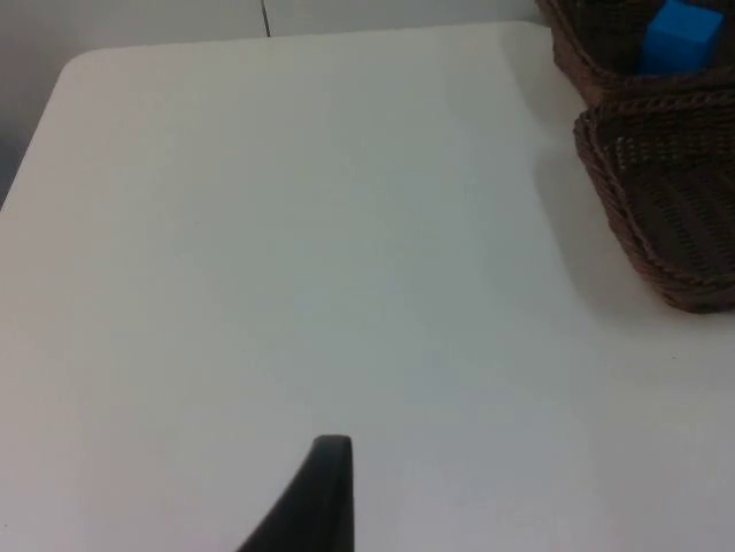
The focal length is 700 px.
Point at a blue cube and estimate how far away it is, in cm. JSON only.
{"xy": [683, 37], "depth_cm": 58.9}
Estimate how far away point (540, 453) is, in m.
0.429
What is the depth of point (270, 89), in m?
0.694
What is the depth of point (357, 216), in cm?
57.2
